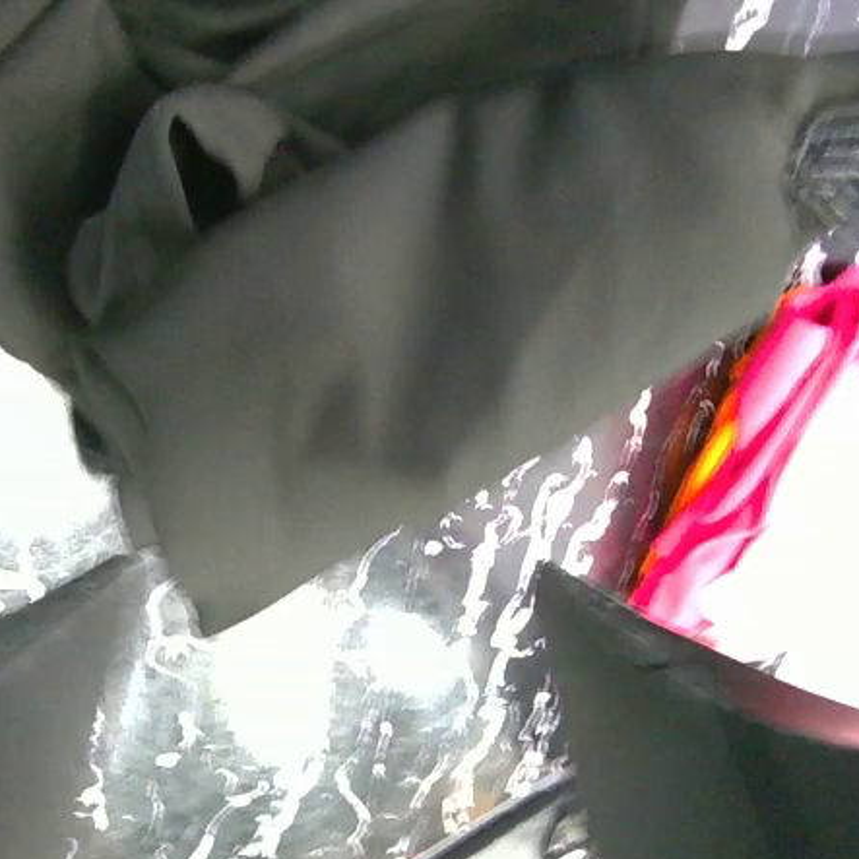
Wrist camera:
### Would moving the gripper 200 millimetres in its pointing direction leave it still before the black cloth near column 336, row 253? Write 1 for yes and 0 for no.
0

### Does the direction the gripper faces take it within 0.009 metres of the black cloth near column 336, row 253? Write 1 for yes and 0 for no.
0

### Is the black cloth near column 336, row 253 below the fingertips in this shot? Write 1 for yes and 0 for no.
0

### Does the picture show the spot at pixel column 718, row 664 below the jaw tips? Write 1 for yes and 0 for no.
1

